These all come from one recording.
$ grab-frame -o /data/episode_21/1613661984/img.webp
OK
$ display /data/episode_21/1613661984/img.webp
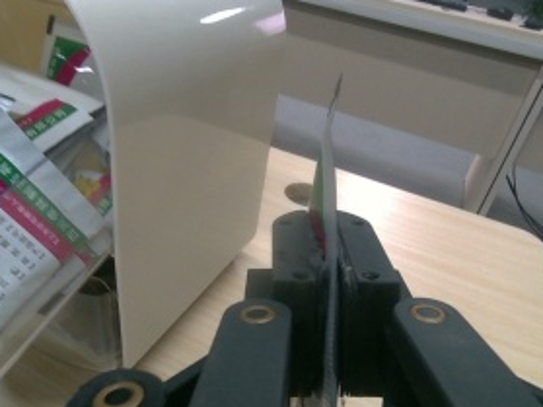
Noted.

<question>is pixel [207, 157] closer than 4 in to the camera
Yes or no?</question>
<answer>no</answer>
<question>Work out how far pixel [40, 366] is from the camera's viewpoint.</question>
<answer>around 9.5 in</answer>
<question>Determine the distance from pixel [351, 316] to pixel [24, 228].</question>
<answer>around 4.5 in</answer>
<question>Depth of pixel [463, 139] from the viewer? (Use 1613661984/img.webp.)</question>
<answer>around 56.3 in</answer>
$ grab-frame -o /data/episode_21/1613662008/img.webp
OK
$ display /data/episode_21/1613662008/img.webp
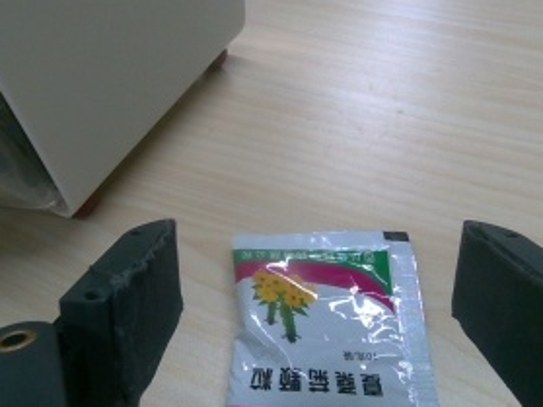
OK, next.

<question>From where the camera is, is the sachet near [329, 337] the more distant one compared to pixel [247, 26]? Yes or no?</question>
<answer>no</answer>
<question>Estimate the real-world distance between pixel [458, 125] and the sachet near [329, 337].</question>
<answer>around 5.6 in</answer>
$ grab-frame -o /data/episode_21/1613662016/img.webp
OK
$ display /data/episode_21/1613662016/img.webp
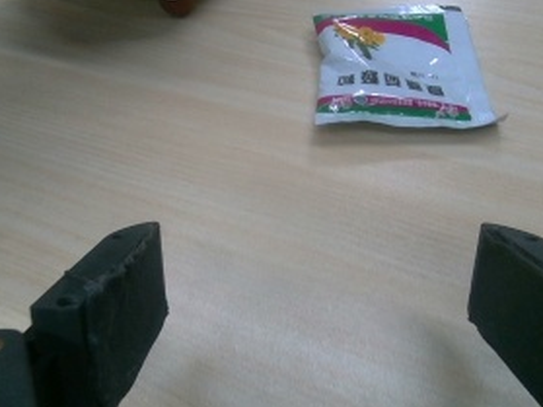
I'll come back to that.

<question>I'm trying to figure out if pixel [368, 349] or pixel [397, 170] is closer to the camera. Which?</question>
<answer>pixel [368, 349]</answer>
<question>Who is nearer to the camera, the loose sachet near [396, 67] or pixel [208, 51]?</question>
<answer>the loose sachet near [396, 67]</answer>
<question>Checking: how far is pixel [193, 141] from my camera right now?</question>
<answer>around 6.4 in</answer>
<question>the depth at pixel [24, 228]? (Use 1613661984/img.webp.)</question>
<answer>around 5.5 in</answer>
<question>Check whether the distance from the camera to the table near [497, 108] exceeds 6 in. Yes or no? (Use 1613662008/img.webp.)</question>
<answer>yes</answer>
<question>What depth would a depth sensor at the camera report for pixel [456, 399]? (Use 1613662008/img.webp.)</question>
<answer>around 5.3 in</answer>
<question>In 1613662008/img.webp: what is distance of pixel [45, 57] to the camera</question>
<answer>around 5.1 in</answer>
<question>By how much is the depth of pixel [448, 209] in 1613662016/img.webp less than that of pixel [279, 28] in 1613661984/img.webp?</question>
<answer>4.4 in</answer>
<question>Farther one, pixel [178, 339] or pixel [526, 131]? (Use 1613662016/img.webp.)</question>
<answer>pixel [526, 131]</answer>
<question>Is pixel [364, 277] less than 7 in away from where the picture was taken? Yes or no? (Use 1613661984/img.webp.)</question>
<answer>yes</answer>
